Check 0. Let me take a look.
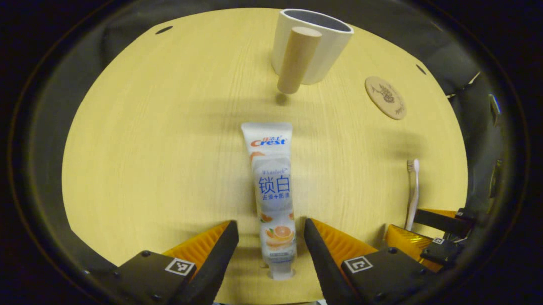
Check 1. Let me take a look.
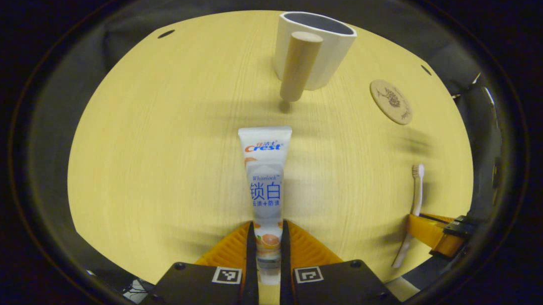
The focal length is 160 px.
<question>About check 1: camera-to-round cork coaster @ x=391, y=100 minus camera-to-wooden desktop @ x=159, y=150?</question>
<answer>Approximately 1.8 in.</answer>
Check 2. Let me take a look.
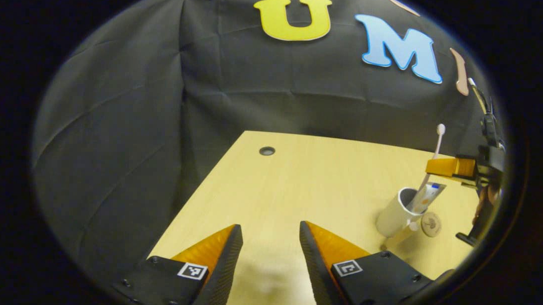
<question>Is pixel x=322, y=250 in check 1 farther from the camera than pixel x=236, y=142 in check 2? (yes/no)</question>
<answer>No.</answer>
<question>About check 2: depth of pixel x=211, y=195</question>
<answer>Approximately 16.3 in.</answer>
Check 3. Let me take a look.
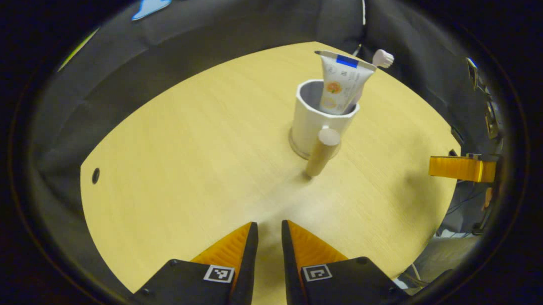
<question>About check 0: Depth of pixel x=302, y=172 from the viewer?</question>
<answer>Approximately 6.6 in.</answer>
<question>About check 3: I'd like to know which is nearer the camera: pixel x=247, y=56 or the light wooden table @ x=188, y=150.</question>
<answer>The light wooden table @ x=188, y=150.</answer>
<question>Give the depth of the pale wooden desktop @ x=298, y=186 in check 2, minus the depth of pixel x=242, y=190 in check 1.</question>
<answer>11.2 in.</answer>
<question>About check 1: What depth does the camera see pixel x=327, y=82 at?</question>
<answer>Approximately 7.9 in.</answer>
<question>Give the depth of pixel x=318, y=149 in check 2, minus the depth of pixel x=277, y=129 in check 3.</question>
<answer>13.7 in.</answer>
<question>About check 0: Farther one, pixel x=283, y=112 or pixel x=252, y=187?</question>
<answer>Pixel x=283, y=112.</answer>
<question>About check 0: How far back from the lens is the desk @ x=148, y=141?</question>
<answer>Approximately 6.1 in.</answer>
